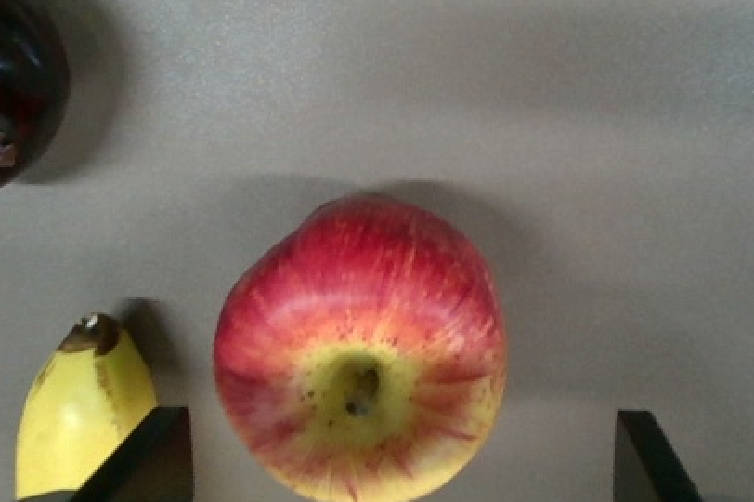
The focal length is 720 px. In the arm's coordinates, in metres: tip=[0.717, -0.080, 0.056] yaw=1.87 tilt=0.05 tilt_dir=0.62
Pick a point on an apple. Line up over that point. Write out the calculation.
Apple: at (359, 374)
Going straight down, the gripper lands at: (402, 449)
Error right in the image ≈ -0.009 m
Error up in the image ≈ 0.018 m
Image right, in the arm's axes = (cos(yaw), sin(yaw)) = (cos(1.87), sin(1.87)) = (-0.295, 0.956)
Image up, in the arm's axes = (-sin(yaw), cos(yaw)) = (-0.956, -0.295)
Move = error right * image right + error up * image up = -0.009 * (-0.295, 0.956) + 0.018 * (-0.956, -0.295) = (-0.015, -0.014) m
Goal = tip + move = (0.717, -0.080) + (-0.015, -0.014) = (0.702, -0.094) m
Length of the move = sqrt((-0.015)^2 + (-0.014)^2) = 0.021 m
Lined up before the move (within 0.02 m)? 0.021 >= 0.02, so no
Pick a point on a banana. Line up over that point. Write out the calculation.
Banana: at (86, 430)
Going straight down, the gripper lands at: (402, 449)
Error right in the image ≈ -0.086 m
Error up in the image ≈ -0.008 m (measured in the arm's xy plane; from this camera angle, the point appears above the landing spot)
Image right, in the arm's axes = (cos(yaw), sin(yaw)) = (cos(1.87), sin(1.87)) = (-0.295, 0.956)
Image up, in the arm's axes = (-sin(yaw), cos(yaw)) = (-0.956, -0.295)
Move = error right * image right + error up * image up = -0.086 * (-0.295, 0.956) + (-0.008) * (-0.956, -0.295) = (0.033, -0.080) m
Goal = tip + move = (0.717, -0.080) + (0.033, -0.080) = (0.750, -0.160) m
Length of the move = sqrt(0.033^2 + (-0.080)^2) = 0.087 m
Lined up before the move (within 0.02 m)? 0.087 >= 0.02, so no
